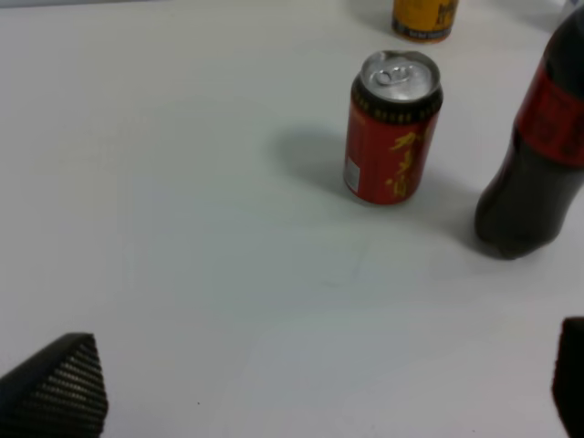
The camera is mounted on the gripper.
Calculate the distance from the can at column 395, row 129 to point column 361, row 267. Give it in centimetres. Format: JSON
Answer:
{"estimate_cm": 11}
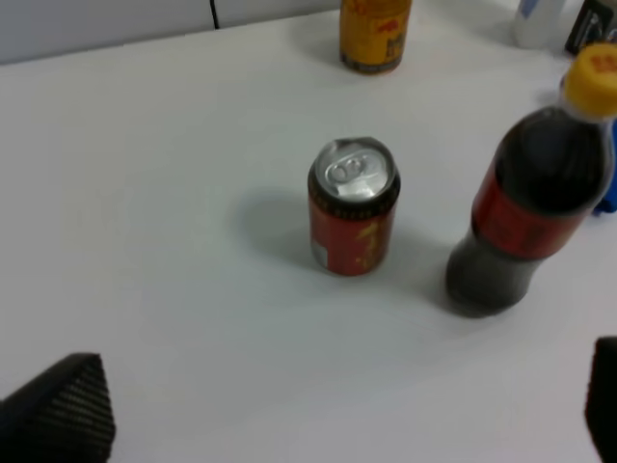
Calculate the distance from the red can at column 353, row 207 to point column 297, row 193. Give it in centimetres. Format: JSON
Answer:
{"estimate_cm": 14}
